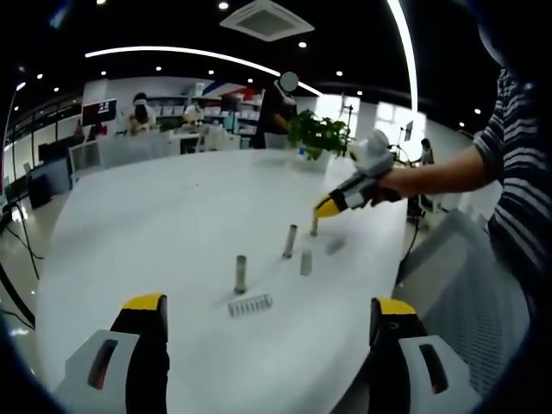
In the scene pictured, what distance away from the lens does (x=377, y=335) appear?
63mm

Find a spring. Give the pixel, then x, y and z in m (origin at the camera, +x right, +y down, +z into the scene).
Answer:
(251, 304), at (-0.027, 0.110, 0.204)

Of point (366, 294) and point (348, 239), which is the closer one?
point (366, 294)

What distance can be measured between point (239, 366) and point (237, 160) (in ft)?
3.17

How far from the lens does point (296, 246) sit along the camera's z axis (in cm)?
33.2

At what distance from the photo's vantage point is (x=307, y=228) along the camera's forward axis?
39.5 cm

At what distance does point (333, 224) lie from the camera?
1.389 ft

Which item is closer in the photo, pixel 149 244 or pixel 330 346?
pixel 330 346

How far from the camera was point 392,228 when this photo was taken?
0.44 metres

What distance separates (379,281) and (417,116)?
4862mm

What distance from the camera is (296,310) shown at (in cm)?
20.6

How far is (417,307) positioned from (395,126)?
16.415 ft

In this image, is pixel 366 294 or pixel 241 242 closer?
pixel 366 294

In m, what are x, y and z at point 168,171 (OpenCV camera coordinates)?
(-0.453, -0.185, 0.683)

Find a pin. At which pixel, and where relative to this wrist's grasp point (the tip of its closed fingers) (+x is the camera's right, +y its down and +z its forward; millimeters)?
(240,272), offset (-43, 10, 89)

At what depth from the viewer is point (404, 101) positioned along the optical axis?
3.06 m

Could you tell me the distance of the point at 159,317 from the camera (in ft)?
0.22

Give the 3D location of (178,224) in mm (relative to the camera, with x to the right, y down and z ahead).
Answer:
(-195, 22, 339)

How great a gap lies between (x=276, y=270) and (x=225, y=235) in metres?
0.12
